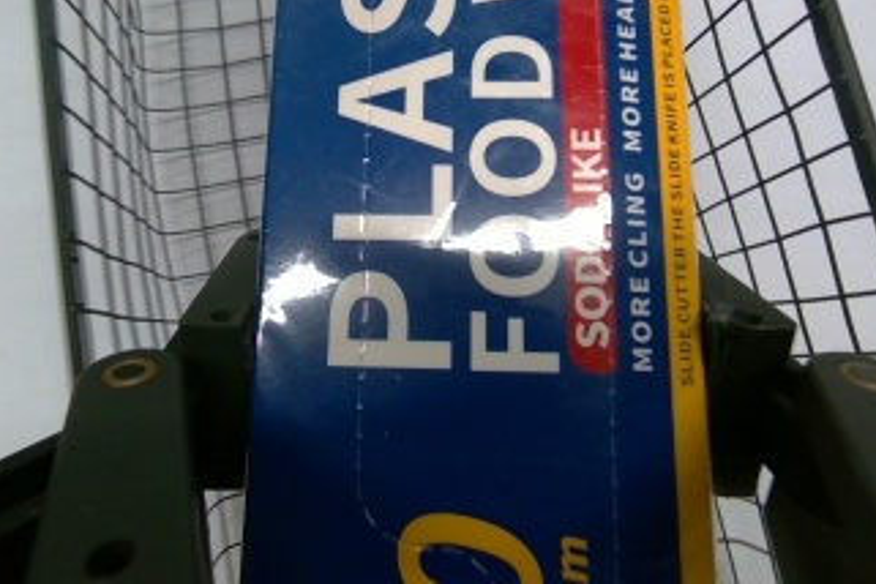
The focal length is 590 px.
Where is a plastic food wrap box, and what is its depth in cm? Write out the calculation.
Pixel: (481, 454)
Endpoints: (263, 256), (694, 256)
Apparent span = 694 - 263 = 431 px
Real span ≈ 5.4 cm
Distance from the camera = focal length × real span / apparent span = 590 × 5.4 / 431 = 7.4 cm
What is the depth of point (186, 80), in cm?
20.1
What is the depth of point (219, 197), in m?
0.195
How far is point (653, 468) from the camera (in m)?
0.069
